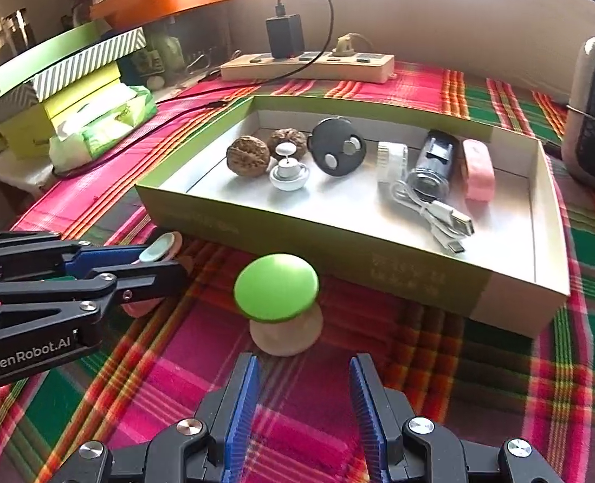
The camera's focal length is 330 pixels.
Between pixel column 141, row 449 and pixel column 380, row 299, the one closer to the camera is pixel column 141, row 449.
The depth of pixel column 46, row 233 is 6.1 in.
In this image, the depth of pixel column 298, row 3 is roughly 19.5 in.
